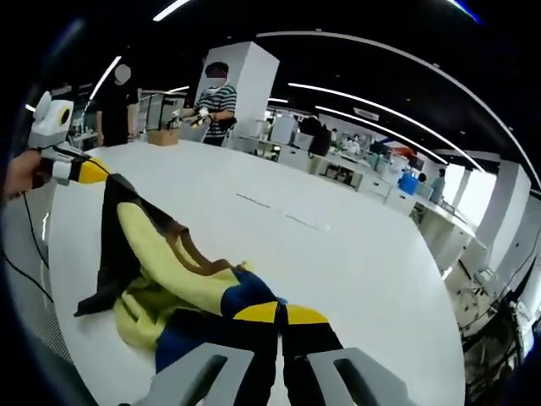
How far are the cardboard box at (162, 135) and the spot at pixel (344, 223) from each other?
Approx. 128.7 centimeters
What depth would a depth sensor at the camera report for the white worktop at (338, 254)?
Approx. 38.4 centimeters
Say how far the white worktop at (338, 254) is from the garment at (161, 271).
Approx. 35.0 centimeters
Is the spot at pixel (402, 262) more distant from the camera than 20 centimeters?
Yes
need distance the spot at pixel (163, 299) to the spot at pixel (347, 134)
Approx. 615.5 centimeters
Can you tell me which is farther away, the spot at pixel (347, 134) or the cardboard box at (162, 135)?
The spot at pixel (347, 134)
How far is the spot at pixel (347, 133) located from the spot at pixel (196, 129)?
Approx. 517.8 centimeters
What depth would a depth sensor at the camera report for the garment at (161, 271)?
Approx. 13.9 centimeters
